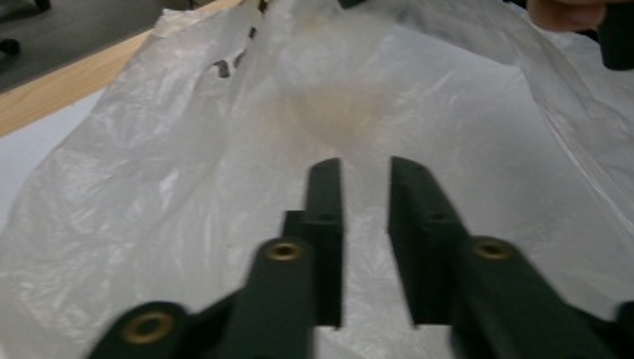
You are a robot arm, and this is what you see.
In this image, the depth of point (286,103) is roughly 33.4 cm.
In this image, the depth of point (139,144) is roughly 30.9 cm.
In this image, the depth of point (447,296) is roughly 7.7 cm.
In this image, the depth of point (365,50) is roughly 36.6 cm.
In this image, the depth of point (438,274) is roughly 7.6 cm.
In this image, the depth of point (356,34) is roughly 37.0 cm.
